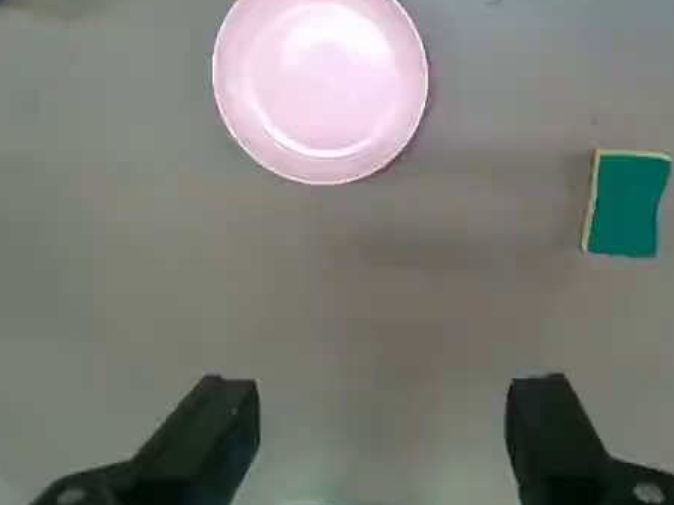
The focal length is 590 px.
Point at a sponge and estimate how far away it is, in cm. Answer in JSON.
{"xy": [628, 204], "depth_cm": 55.8}
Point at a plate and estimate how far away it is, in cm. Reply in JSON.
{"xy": [320, 73], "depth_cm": 55.2}
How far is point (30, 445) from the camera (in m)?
0.68
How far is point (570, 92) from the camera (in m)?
0.56
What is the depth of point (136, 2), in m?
0.54
